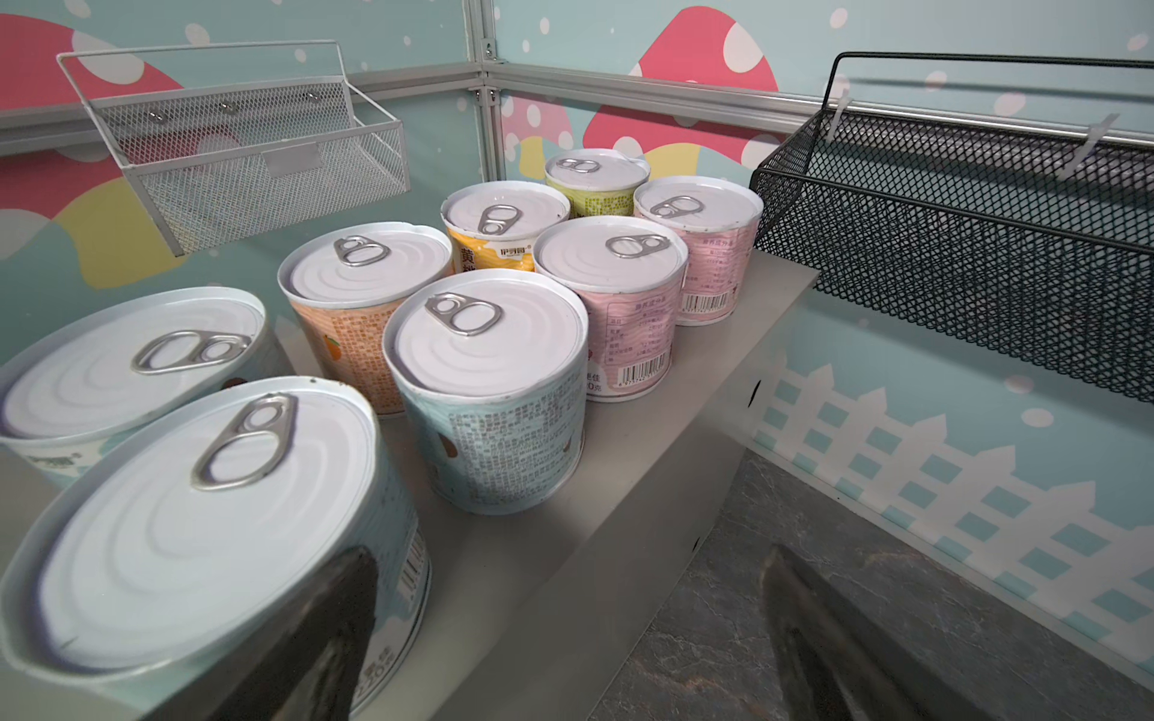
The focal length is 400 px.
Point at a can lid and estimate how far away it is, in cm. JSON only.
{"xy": [606, 253], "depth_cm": 19.7}
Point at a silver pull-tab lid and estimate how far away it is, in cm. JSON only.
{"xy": [266, 416], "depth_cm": 11.7}
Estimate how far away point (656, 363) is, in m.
0.202
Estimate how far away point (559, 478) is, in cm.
16.6
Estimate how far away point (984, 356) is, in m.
0.414
